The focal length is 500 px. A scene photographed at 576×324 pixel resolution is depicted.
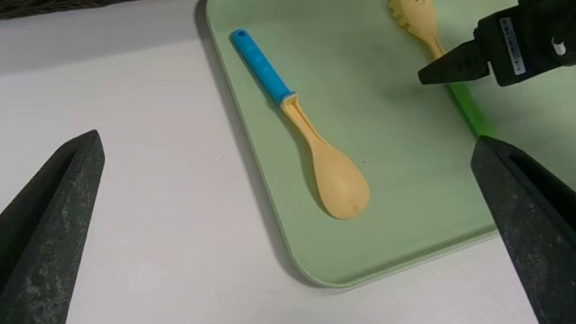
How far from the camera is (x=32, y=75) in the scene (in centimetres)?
36.0

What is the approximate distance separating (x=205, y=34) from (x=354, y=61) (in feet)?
0.427

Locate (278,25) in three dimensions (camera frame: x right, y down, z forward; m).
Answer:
(-0.009, -0.119, 0.435)

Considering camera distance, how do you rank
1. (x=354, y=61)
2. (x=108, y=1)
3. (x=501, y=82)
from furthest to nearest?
(x=354, y=61) > (x=108, y=1) > (x=501, y=82)

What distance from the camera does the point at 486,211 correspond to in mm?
417

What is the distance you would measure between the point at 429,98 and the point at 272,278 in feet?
0.704

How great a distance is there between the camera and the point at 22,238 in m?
0.087

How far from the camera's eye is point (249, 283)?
0.345 metres

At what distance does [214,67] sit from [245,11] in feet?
0.211

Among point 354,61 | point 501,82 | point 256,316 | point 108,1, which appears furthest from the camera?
point 354,61

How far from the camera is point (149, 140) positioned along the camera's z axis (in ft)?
1.199

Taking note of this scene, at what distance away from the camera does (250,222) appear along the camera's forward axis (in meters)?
0.362

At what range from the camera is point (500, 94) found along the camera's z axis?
0.470 m

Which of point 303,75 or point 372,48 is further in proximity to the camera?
point 372,48

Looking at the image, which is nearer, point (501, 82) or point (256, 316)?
point (256, 316)

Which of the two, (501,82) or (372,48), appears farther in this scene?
(372,48)

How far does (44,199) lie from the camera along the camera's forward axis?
9.7cm

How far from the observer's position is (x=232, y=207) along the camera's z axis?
0.363 meters

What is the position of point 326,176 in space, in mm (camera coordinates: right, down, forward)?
(28, 11, 379)

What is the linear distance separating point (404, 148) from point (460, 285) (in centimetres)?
11.5

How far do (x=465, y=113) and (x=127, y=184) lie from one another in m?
0.290

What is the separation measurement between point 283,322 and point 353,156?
14.1 centimetres

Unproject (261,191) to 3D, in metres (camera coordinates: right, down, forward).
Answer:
(-0.021, 0.022, 0.374)
